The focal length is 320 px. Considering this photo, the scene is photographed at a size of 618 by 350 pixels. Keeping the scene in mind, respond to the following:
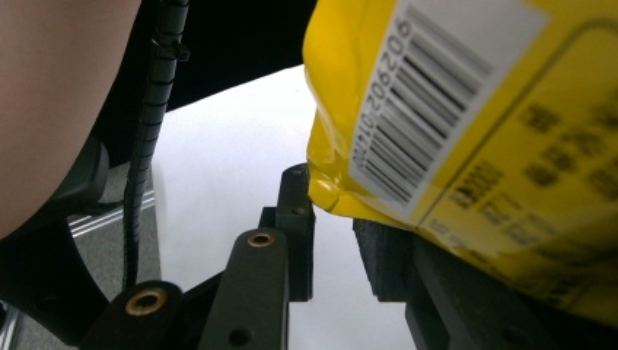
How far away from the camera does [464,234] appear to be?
0.07 meters

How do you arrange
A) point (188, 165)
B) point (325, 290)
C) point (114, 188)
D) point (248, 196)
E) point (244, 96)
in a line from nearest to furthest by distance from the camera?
point (325, 290) → point (248, 196) → point (188, 165) → point (244, 96) → point (114, 188)

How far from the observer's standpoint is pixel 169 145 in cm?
34.0

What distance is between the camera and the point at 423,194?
0.246 ft

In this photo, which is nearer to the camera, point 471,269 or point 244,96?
point 471,269

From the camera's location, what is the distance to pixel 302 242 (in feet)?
0.27

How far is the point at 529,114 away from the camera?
5.1 centimetres

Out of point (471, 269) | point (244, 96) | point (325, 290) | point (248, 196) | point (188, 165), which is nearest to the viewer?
point (471, 269)

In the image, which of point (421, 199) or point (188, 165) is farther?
point (188, 165)

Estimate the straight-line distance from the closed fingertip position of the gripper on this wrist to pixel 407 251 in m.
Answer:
0.04

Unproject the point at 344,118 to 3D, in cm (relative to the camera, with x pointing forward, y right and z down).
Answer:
(6.8, 0.8, -1.2)

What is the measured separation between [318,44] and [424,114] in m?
0.03

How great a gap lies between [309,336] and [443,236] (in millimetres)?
160

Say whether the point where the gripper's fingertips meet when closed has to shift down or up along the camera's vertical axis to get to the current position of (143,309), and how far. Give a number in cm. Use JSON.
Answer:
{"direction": "down", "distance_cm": 1.8}

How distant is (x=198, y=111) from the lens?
373 mm

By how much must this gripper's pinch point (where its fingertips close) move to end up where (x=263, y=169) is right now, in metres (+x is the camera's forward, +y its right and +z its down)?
(0.181, -0.051, -0.011)

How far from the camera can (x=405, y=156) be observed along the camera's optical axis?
7.2cm

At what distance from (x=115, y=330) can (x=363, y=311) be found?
172 millimetres

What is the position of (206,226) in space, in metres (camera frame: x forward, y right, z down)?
(0.262, -0.085, 0.043)

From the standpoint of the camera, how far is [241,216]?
0.864 feet

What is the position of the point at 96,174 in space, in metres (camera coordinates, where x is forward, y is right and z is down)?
(0.239, -0.161, 0.000)

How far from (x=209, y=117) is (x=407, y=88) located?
0.33 m

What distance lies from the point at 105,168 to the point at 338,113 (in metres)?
0.25

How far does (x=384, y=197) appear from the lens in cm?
6.9

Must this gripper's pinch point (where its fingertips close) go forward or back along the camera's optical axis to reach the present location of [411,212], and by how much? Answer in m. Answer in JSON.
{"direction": "back", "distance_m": 0.031}

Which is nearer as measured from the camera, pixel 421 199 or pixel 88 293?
pixel 421 199

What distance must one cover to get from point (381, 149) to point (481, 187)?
23mm
